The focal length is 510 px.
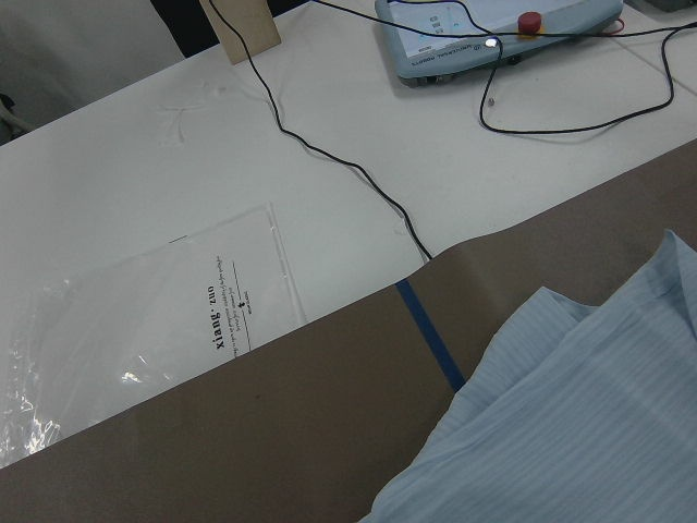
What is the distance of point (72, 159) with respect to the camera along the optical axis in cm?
80.9

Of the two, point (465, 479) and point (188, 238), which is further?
point (188, 238)

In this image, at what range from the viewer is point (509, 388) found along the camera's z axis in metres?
0.321

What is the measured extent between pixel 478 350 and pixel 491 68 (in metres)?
0.461

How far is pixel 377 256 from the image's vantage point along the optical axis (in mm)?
549

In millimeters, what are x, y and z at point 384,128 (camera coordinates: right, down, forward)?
(47, -179, 665)

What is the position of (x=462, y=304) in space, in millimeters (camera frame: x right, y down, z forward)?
(84, 30, 375)

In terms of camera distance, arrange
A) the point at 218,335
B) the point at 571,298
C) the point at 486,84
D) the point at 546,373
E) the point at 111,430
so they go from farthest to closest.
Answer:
the point at 486,84, the point at 218,335, the point at 111,430, the point at 571,298, the point at 546,373

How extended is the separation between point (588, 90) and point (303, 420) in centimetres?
52.1

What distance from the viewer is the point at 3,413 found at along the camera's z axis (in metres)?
0.549

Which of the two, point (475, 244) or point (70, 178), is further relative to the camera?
point (70, 178)

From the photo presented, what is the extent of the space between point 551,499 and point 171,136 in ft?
2.309

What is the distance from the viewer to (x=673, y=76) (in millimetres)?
592

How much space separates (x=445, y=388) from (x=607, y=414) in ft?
0.325

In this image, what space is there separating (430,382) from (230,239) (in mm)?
353

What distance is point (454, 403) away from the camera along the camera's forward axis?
1.061ft

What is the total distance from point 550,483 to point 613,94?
488 millimetres

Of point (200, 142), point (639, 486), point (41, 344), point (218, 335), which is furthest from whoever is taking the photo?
point (200, 142)

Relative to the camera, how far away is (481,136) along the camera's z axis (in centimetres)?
61.2

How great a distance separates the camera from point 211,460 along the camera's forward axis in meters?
0.356

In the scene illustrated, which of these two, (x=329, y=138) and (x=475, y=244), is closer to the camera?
(x=475, y=244)

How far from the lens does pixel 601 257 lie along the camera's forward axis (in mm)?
371

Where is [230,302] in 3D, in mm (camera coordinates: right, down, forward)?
(-131, 42, 560)
